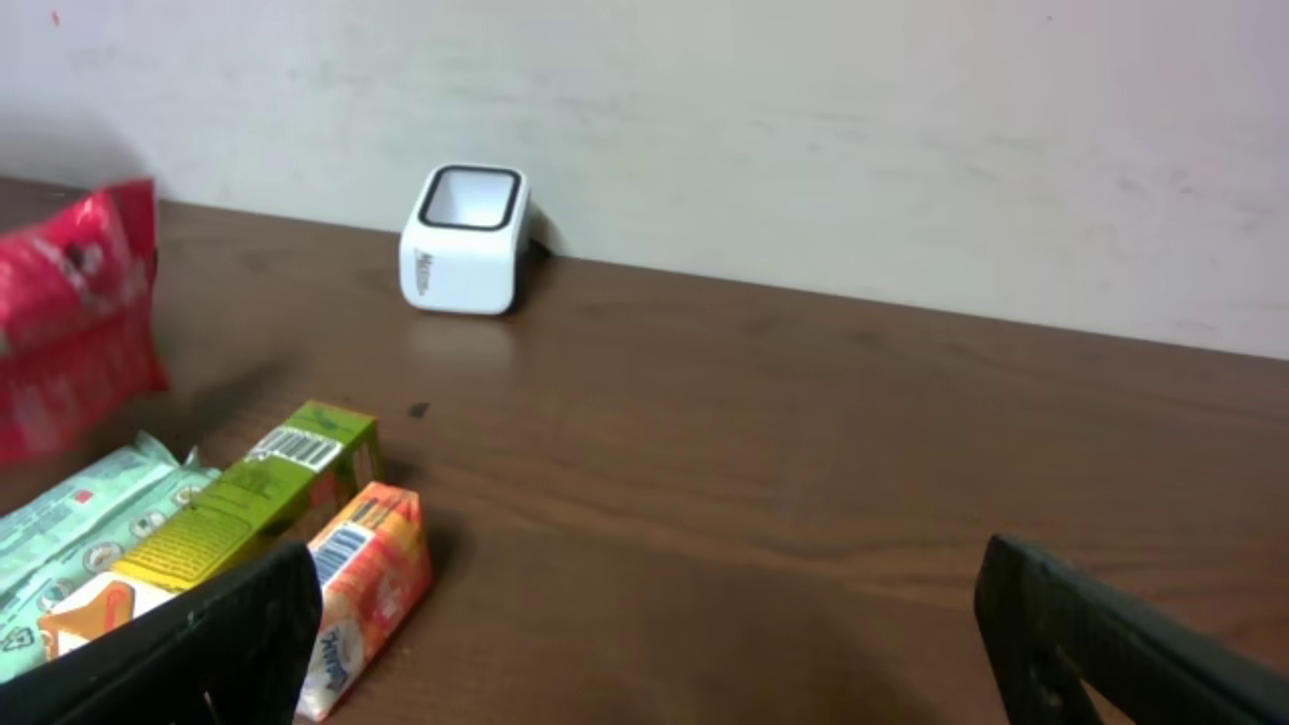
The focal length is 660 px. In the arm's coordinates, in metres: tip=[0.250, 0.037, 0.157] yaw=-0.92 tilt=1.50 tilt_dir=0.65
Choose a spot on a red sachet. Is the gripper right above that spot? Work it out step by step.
Red sachet: pixel (77, 260)
Going straight down, the gripper lands: below the image
Error right in the image ≈ -0.247 m
Error up in the image ≈ 0.201 m
Image right, in the arm's axes = (cos(yaw), sin(yaw)) = (cos(-0.92), sin(-0.92)) = (0.606, -0.796)
Image up, in the arm's axes = (-sin(yaw), cos(yaw)) = (0.796, 0.606)
Move = error right × image right + error up × image up = -0.247 × (0.606, -0.796) + 0.201 × (0.796, 0.606) = (0.010, 0.318) m
New position = tip + move = (0.250, 0.037) + (0.010, 0.318) = (0.260, 0.355) m
Length of the move = √(0.010² + 0.318²) = 0.318 m
Lined up (within 0.02 m)? 0.318 ≥ 0.02, so no
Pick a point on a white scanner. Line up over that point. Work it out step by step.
White scanner: pixel (464, 244)
Going straight down, the gripper lands: below the image
Error right in the image ≈ -0.129 m
Error up in the image ≈ 0.397 m
Image right, in the arm's axes = (cos(yaw), sin(yaw)) = (cos(-0.92), sin(-0.92)) = (0.606, -0.796)
Image up, in the arm's axes = (-sin(yaw), cos(yaw)) = (0.796, 0.606)
Move = error right × image right + error up × image up = -0.129 × (0.606, -0.796) + 0.397 × (0.796, 0.606) = (0.238, 0.343) m
New position = tip + move = (0.250, 0.037) + (0.238, 0.343) = (0.488, 0.380) m
Length of the move = √(0.238² + 0.343²) = 0.417 m
Lined up to begin with (within 0.02 m)? 0.417 ≥ 0.02, so no
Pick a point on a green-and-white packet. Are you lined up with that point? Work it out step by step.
Green-and-white packet: pixel (95, 514)
Going straight down, the gripper lands: below the image
Error right in the image ≈ -0.219 m
Error up in the image ≈ 0.134 m
Image right, in the arm's axes = (cos(yaw), sin(yaw)) = (cos(-0.92), sin(-0.92)) = (0.606, -0.796)
Image up, in the arm's axes = (-sin(yaw), cos(yaw)) = (0.796, 0.606)
Move = error right × image right + error up × image up = -0.219 × (0.606, -0.796) + 0.134 × (0.796, 0.606) = (-0.026, 0.256) m
New position = tip + move = (0.250, 0.037) + (-0.026, 0.256) = (0.224, 0.293) m
Length of the move = √((-0.026)² + 0.256²) = 0.257 m
Lined up (within 0.02 m)? 0.257 ≥ 0.02, so no
